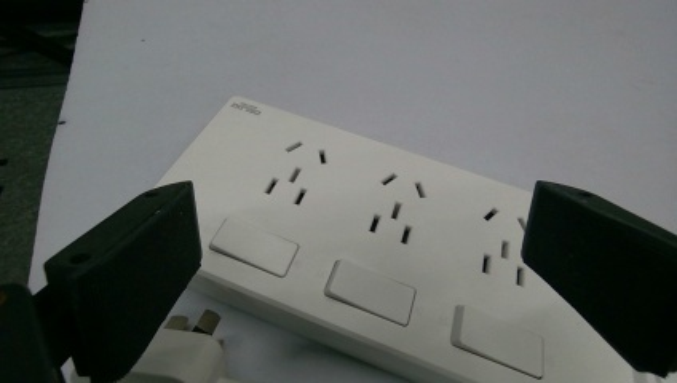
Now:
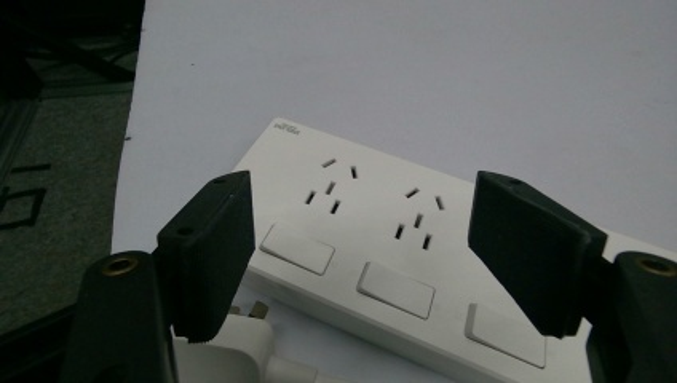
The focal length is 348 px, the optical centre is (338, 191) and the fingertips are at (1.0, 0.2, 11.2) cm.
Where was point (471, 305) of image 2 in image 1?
[458, 307]
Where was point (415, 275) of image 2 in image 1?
[393, 274]
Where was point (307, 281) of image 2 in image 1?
[265, 285]
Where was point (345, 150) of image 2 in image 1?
[313, 132]
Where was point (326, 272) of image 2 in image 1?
[288, 273]
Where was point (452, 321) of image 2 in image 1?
[436, 327]
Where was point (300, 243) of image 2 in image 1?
[258, 240]
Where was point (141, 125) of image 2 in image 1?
[77, 108]
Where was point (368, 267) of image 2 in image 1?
[337, 266]
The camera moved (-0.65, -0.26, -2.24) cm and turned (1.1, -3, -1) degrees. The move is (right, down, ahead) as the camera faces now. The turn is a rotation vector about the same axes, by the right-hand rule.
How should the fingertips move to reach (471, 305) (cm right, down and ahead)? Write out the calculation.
Same point in image 1: (458, 307)
Lens distortion: small
Corrected for the turn = (458, 307) rotated by (-1.1, 3, 1) degrees = (478, 319)
Parallax in y = 319 - 305 = 14 px
Pixels from centre = 319 - 191 = 128 px
Depth = (focal length * move down - pixels from centre * move ahead) / parallax = (348 * (-0.26) - 128 * (-2.24)) / 14 = (-90.48 - (-286.72)) / 14 = 196.24 / 14 = 14.0 cm
Right of the camera = (x - centre x) * depth / focal length = (471 - 338) * 14.0 / 348 = 5.4 cm
Down from the camera = (y - centre y) * depth / focal length = (305 - 191) * 14.0 / 348 = 4.6 cm
From the fingertips = (right, down, depth) - fingertips = (5.4, 4.6, 14.0) - (1.0, 0.2, 11.2) = (4.4, 4.4, 2.8) cm
Between the fingers? no
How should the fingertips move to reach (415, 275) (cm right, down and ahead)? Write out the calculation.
Same point in image 1: (393, 274)
Lens distortion: small
Corrected for the turn = (393, 274) rotated by (-1.1, 3, 1) degrees = (411, 283)
Parallax in y = 283 - 275 = 8 px, too small to triangulate
Depth ≈ 14.5 cm
Right of the camera = (x - centre x) * depth / focal length = (415 - 338) * 14.5 / 348 = 3.2 cm
Down from the camera = (y - centre y) * depth / focal length = (275 - 191) * 14.5 / 348 = 3.5 cm
From the fingertips = (right, down, depth) - fingertips = (3.2, 3.5, 14.5) - (1.0, 0.2, 11.2) = (2.2, 3.3, 3.3) cm
Between the fingers? no
